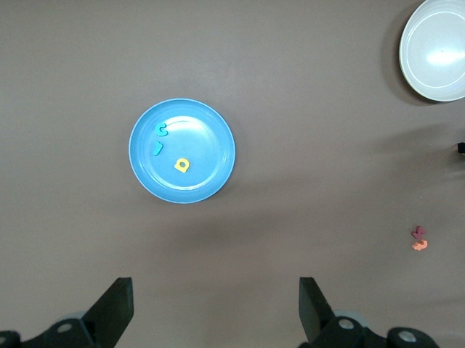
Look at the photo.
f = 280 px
Q: How wide is the blue plate @ (182, 141) from the gripper's point of view (cm)? Digits only.
A: 19.8
Q: Give me the depth of the blue plate @ (182, 141). Answer in cm. Digits only.
A: 54.4
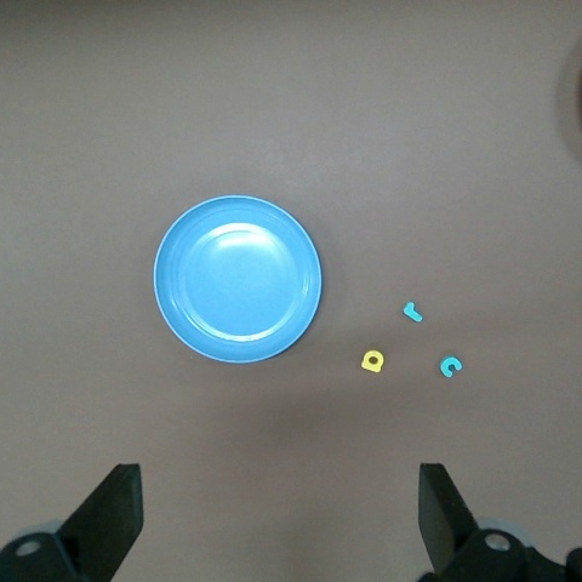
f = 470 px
Q: Give me the depth of the blue plate @ (237, 266). Answer in cm. Digits only.
A: 57.0
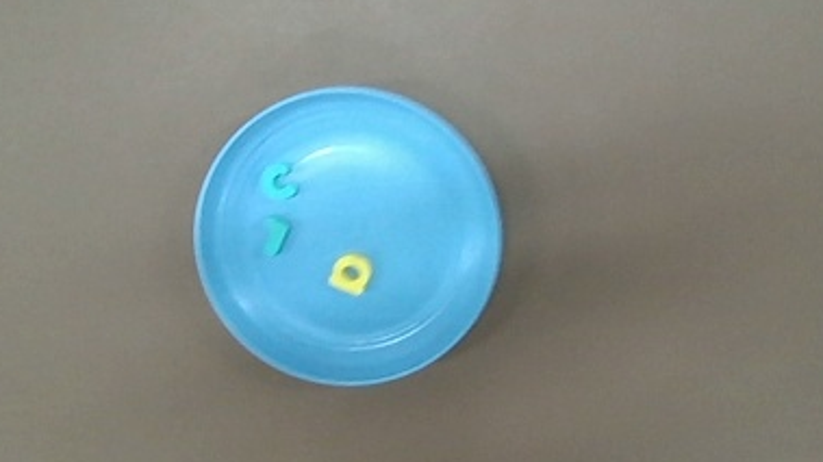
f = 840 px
Q: Give me the depth of the blue plate @ (346, 217). Answer in cm. Digits only.
A: 56.3
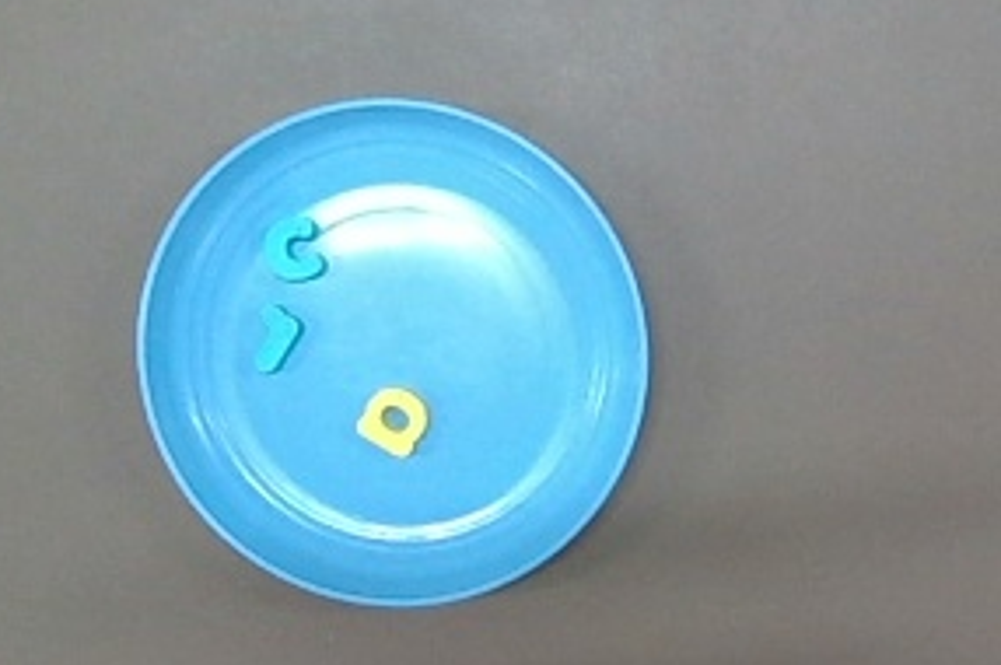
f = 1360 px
Q: Give me the depth of the blue plate @ (393, 320). Answer in cm. Digits only.
A: 54.5
